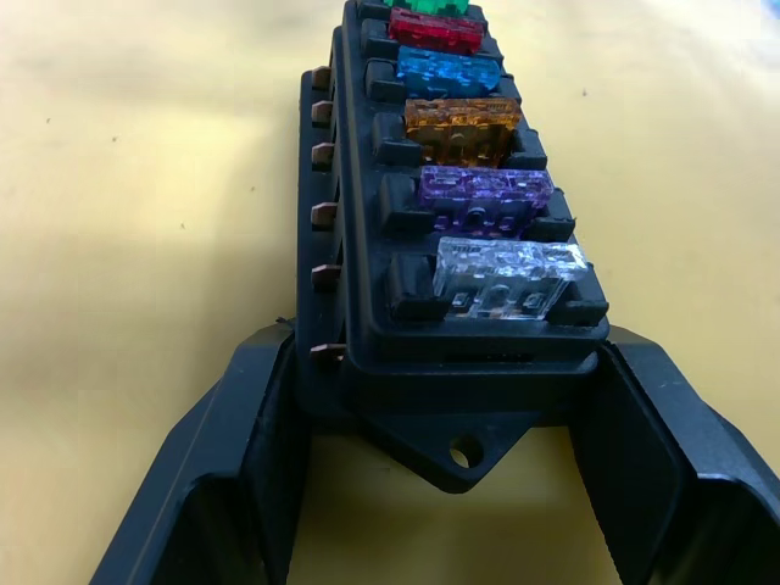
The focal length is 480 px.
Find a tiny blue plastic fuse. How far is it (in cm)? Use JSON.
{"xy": [432, 73], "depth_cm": 9.8}
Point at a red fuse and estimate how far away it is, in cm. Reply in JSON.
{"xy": [436, 33], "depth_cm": 10.7}
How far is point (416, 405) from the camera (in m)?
0.07
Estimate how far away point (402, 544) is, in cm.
8.1
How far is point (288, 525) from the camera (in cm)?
7.0
